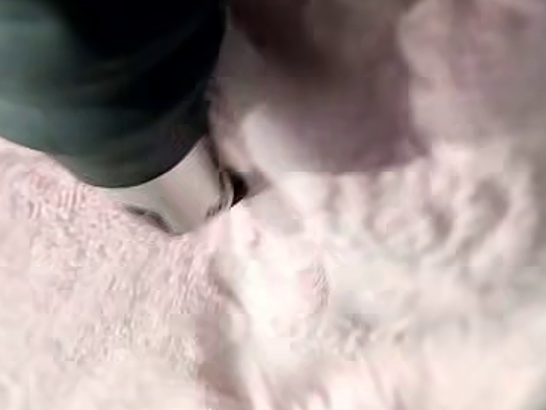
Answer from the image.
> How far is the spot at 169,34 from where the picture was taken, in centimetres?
Roughly 6.8 centimetres.
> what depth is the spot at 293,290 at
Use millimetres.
139 millimetres or so.
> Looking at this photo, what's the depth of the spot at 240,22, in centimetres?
Approximately 9.6 centimetres.
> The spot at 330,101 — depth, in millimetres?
Maybe 111 millimetres.
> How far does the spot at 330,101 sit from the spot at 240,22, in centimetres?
Somewhere around 2.9 centimetres.
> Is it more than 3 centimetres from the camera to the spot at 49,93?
yep
